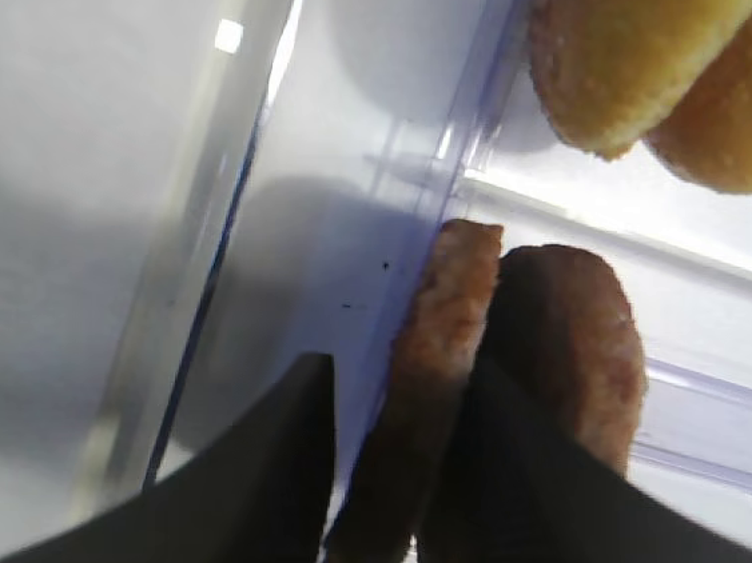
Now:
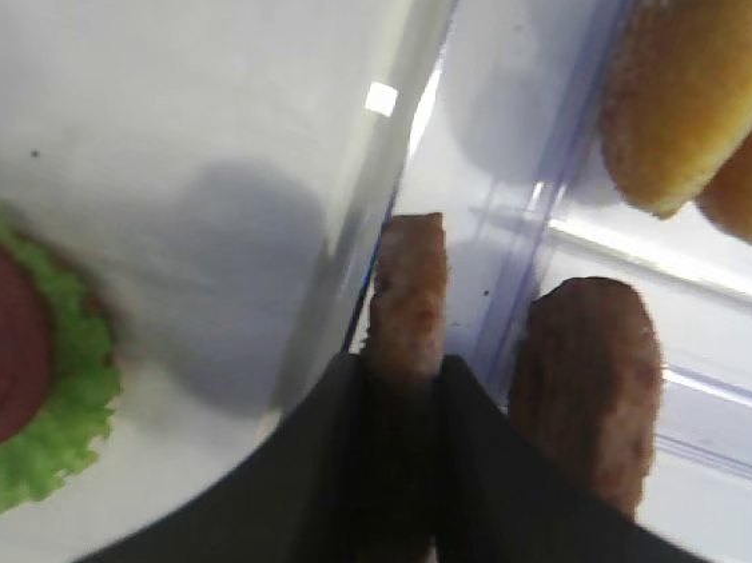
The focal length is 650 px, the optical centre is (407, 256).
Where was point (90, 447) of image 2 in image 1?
out of view
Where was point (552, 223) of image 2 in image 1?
[467, 173]
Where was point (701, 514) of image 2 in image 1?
hidden
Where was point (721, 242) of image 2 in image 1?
[666, 196]
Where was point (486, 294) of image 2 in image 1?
[386, 267]
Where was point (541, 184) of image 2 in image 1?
[453, 124]
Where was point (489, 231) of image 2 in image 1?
[389, 185]
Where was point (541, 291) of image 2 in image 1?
hidden
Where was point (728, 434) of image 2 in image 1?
[671, 422]
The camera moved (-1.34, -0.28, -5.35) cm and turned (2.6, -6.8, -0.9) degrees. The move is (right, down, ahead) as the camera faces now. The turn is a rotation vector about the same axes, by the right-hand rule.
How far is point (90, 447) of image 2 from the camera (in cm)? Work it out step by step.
Match in image 1: out of view, so can't triangulate
Depth ≈ 23.2 cm
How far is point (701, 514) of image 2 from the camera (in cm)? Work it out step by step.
Match in image 1: hidden, so can't triangulate
Depth ≈ 26.7 cm
